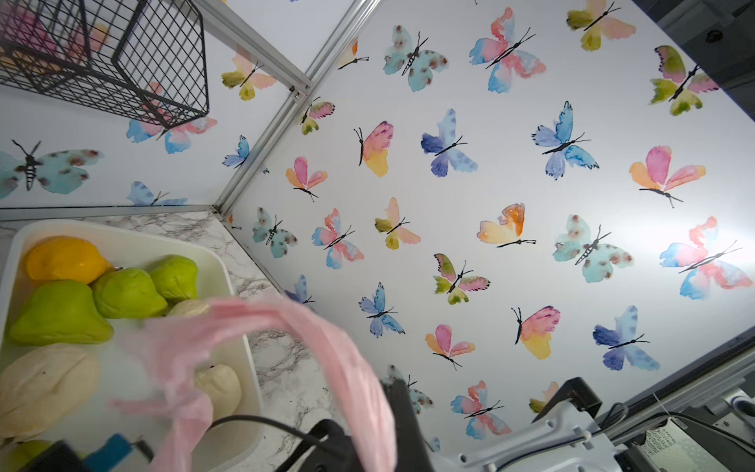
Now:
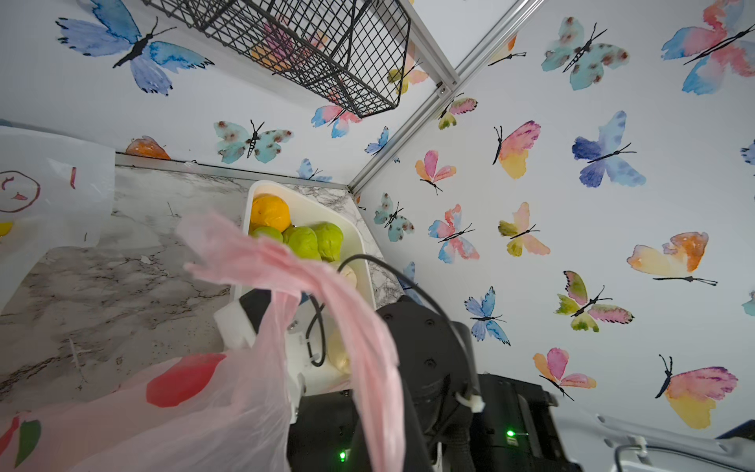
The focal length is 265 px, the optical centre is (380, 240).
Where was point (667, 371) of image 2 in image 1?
[518, 319]
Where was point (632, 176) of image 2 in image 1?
[468, 163]
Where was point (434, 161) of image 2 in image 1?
[304, 168]
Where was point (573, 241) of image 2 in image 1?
[436, 226]
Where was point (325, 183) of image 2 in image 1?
[178, 206]
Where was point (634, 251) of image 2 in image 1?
[480, 226]
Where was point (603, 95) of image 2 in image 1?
[435, 95]
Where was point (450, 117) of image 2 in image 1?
[312, 121]
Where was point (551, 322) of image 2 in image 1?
[433, 303]
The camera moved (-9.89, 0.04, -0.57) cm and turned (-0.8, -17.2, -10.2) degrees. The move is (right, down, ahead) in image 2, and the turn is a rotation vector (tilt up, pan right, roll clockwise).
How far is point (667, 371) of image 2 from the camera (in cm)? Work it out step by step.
In image 1: (518, 319)
Lens distortion: small, but non-square pixels can throw off triangulation
Depth by eye ≈ 51.9 cm
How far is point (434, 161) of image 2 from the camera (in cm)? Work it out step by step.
In image 1: (304, 168)
Lens distortion: small
With the camera's turn undone = (304, 168) rotated by (0.8, 17.2, 10.2) degrees = (399, 161)
Disparity in x = 399 - 434 = -35 px
Pixels from centre = 399 - 380 = 19 px
Depth = (focal length × move right - pixels from centre × move ahead) / disparity = (265 × (-9.89) - 19 × (-0.57)) / (-35) = (-2620.85 - (-10.83)) / (-35) = -2610.02 / (-35) = 74.6 cm
